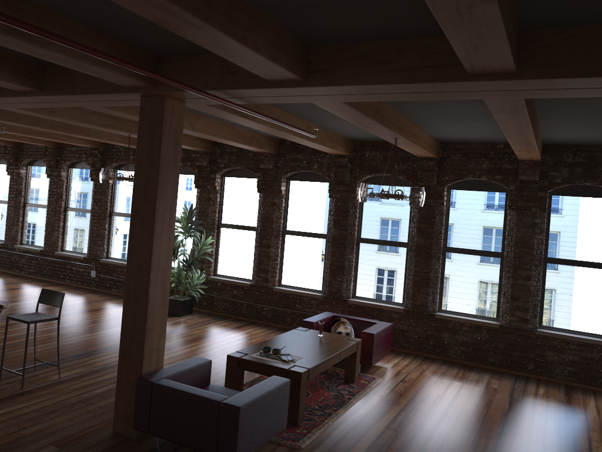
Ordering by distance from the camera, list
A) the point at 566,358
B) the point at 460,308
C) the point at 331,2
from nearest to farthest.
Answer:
1. the point at 331,2
2. the point at 566,358
3. the point at 460,308

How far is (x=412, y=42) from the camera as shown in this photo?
3.55 m

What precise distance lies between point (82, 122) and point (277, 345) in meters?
4.21

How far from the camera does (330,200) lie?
9282 millimetres

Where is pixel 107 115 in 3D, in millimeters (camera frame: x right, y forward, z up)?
(-2902, 7825, 1295)

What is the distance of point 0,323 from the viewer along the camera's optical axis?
26.6ft

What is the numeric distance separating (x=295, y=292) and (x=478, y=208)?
3457 mm

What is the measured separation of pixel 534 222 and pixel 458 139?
1645 mm

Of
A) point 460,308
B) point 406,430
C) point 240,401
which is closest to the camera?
point 240,401

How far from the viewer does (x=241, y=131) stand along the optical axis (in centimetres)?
845

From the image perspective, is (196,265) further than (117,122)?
Yes

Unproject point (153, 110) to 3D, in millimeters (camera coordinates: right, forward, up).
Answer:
(-1339, 4718, 823)

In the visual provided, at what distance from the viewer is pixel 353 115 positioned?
5096 mm

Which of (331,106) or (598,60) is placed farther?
(331,106)

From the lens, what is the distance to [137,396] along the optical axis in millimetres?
4495

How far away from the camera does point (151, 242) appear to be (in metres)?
4.65

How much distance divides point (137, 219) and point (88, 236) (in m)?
7.81

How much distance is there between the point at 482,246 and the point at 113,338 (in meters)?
5.81

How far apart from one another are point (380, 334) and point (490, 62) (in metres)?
4.85

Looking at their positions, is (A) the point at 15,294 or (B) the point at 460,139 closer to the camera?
(B) the point at 460,139

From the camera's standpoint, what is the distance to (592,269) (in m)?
7.44

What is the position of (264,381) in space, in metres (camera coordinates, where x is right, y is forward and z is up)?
(-0.33, 4.70, -1.61)

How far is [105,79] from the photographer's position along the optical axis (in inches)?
173
